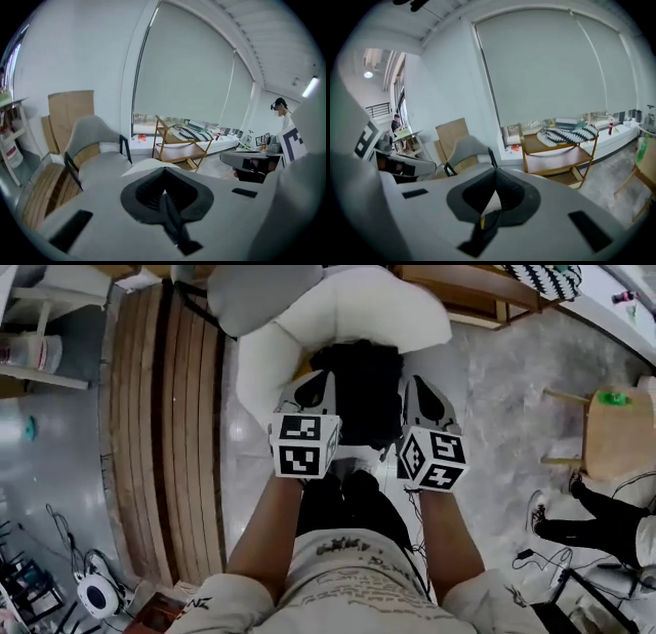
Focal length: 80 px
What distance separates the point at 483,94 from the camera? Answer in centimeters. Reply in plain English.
Somewhere near 75.8 cm.
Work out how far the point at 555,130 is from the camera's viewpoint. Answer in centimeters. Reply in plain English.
Maybe 48.8 cm.
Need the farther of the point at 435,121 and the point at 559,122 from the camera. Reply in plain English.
The point at 435,121 is deeper.
